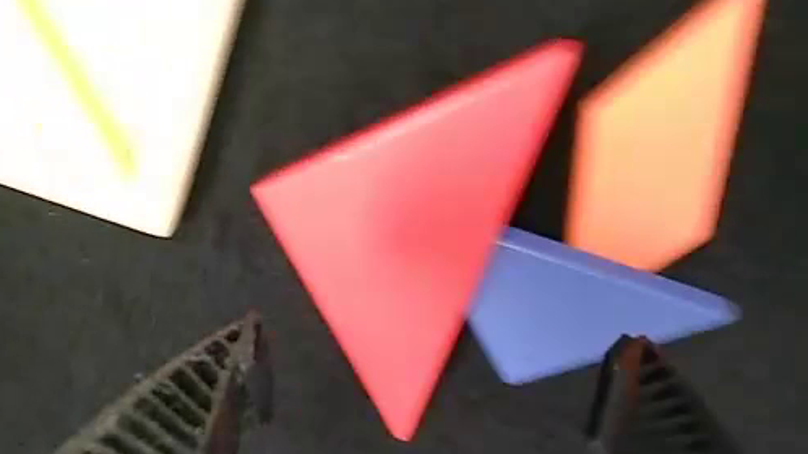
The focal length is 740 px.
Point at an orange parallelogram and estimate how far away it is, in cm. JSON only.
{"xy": [661, 132], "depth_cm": 14.8}
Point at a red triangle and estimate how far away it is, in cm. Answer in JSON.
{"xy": [416, 227], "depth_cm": 15.2}
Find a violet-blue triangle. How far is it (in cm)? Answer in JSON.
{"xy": [588, 316], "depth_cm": 15.7}
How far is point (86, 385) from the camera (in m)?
0.182
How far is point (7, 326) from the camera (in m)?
0.175
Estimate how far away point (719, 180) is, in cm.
15.4
